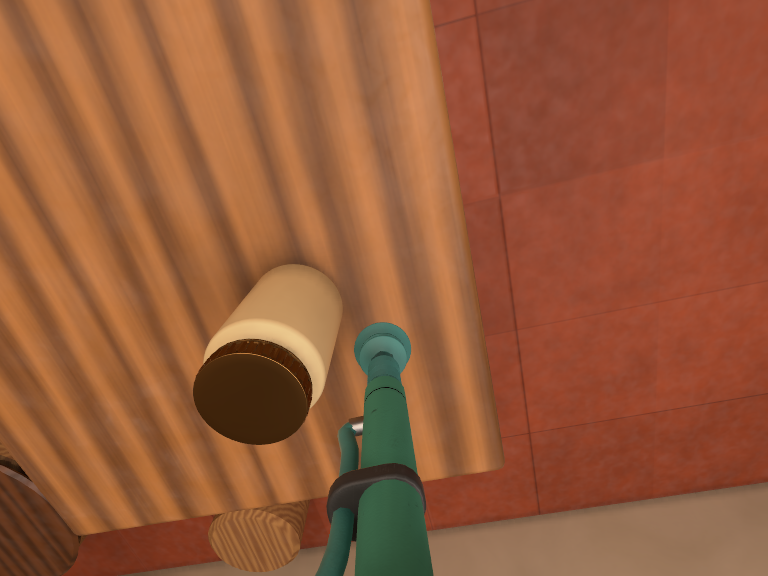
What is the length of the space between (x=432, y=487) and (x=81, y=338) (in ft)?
5.471

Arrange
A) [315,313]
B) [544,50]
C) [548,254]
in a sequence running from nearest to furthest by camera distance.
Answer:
[315,313] < [544,50] < [548,254]

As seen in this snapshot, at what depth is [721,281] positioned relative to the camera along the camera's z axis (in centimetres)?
136.5

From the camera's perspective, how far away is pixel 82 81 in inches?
13.62

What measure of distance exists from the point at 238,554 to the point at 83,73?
5.752 feet

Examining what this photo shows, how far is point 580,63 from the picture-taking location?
111.5 cm

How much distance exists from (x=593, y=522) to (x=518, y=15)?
1976 mm

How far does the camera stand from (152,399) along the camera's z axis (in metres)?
0.482

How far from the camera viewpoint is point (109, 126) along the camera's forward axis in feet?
1.182

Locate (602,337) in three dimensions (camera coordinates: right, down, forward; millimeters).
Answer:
(804, 182, 1461)

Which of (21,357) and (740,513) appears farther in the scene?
(740,513)

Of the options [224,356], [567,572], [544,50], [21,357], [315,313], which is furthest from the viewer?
[567,572]

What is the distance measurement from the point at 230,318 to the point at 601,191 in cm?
128.3

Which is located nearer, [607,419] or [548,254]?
[548,254]

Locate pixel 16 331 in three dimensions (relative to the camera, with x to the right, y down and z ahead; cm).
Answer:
(-41.5, 4.9, 44.8)

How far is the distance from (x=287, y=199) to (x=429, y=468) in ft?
1.249

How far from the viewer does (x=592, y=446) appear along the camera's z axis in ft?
5.470

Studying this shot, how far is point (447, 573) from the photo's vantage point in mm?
1702

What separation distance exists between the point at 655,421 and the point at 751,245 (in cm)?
75.2

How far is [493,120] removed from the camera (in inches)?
46.37

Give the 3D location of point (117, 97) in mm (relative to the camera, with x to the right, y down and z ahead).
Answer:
(-235, -168, 351)

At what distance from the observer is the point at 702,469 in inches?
67.19

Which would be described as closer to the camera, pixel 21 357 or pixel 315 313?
pixel 315 313
